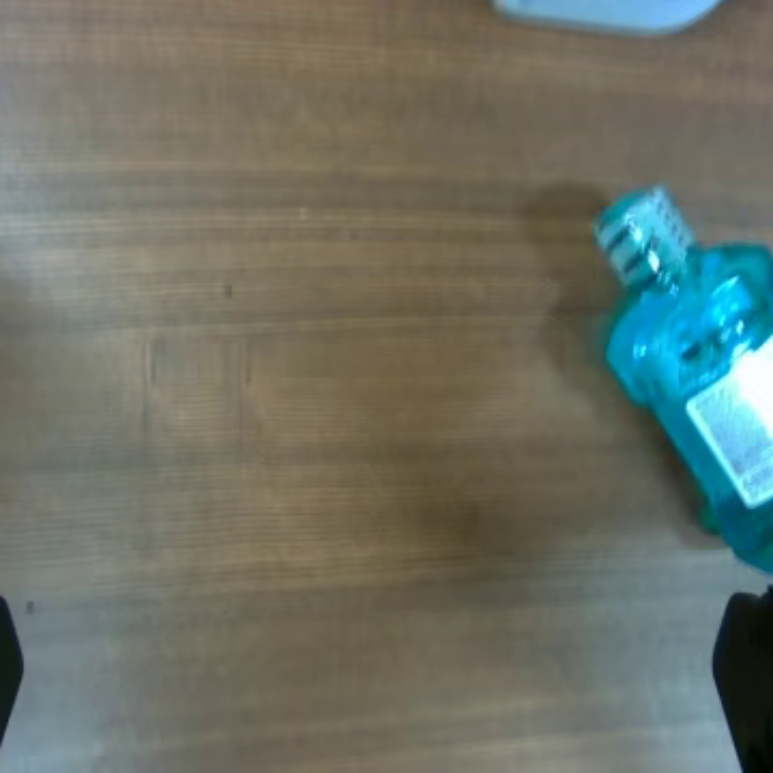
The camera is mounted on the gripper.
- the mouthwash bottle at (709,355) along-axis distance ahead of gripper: 0.178m
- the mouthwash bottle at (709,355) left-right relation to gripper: Right
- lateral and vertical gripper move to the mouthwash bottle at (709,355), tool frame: Right: 0.133m / down: 0.035m
